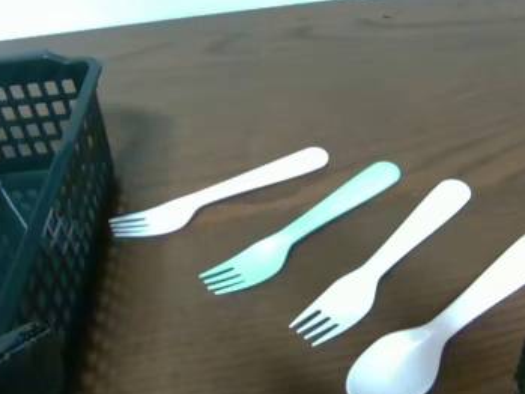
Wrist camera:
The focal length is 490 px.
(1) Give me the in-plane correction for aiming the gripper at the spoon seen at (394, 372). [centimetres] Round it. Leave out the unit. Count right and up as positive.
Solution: (5, -11)
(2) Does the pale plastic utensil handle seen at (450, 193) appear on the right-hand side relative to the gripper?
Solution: yes
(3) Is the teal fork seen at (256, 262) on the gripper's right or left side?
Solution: left
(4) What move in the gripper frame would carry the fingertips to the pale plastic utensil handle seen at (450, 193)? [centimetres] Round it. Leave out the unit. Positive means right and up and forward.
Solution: (11, -7, 23)
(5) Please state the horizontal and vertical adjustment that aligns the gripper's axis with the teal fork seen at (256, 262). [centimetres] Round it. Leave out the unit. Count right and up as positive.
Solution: (-2, -9)
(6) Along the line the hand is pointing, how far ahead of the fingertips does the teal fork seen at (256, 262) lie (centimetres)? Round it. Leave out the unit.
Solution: 18
